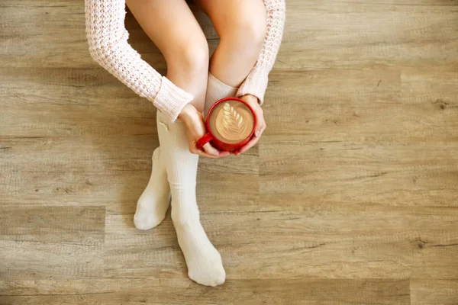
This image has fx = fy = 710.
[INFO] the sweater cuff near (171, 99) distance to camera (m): 1.5
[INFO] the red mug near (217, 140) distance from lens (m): 1.5
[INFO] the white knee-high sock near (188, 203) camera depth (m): 1.7
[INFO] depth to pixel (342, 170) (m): 1.8
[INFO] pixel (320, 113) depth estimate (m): 1.8
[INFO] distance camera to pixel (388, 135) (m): 1.8
